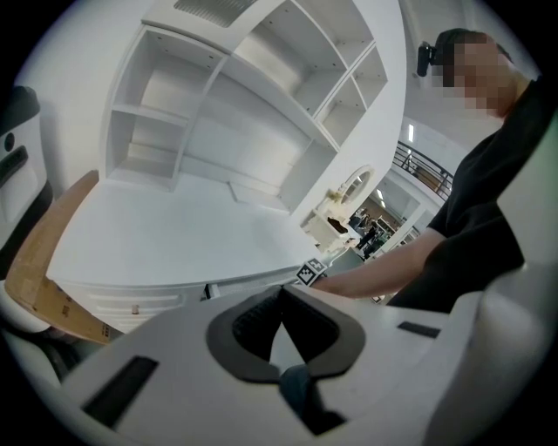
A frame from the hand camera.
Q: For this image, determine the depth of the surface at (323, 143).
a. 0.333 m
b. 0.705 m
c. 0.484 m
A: b.
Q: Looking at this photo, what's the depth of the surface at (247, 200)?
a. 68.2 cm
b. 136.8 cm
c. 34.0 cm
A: a.
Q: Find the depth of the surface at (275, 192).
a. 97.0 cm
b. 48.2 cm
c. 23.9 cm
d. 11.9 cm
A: a.
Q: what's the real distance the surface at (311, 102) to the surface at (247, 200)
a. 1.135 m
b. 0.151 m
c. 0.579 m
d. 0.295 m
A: c.
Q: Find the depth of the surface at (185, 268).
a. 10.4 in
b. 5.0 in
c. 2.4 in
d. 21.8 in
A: a.
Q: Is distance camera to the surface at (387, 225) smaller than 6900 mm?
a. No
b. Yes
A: b.
